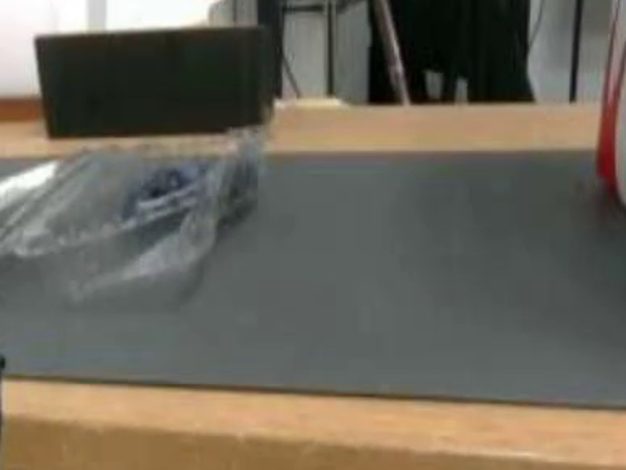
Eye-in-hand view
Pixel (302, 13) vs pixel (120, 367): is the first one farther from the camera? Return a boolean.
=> True
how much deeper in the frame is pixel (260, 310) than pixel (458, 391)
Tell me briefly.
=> 7.7 centimeters more distance.
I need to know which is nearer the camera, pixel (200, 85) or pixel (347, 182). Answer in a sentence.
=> The nearer one is pixel (347, 182).
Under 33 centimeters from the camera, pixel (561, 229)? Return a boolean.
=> False
